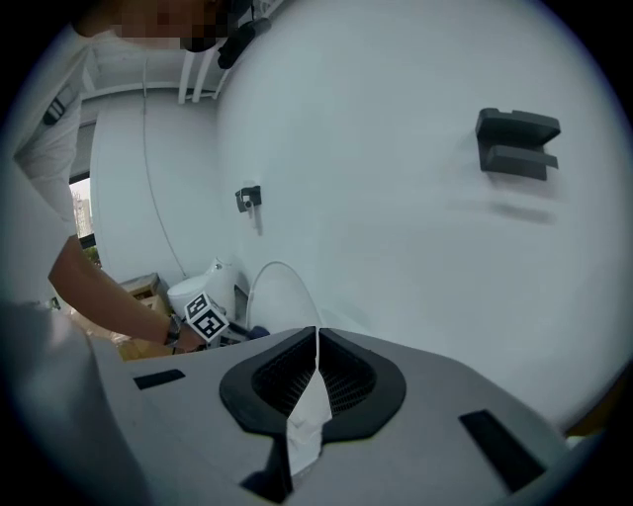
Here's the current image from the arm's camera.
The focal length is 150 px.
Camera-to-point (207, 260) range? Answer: Point (207, 260) sits about 59.2 inches away.
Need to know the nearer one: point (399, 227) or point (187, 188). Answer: Point (399, 227).
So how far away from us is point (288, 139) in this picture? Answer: The camera is 22.0 inches from point (288, 139).
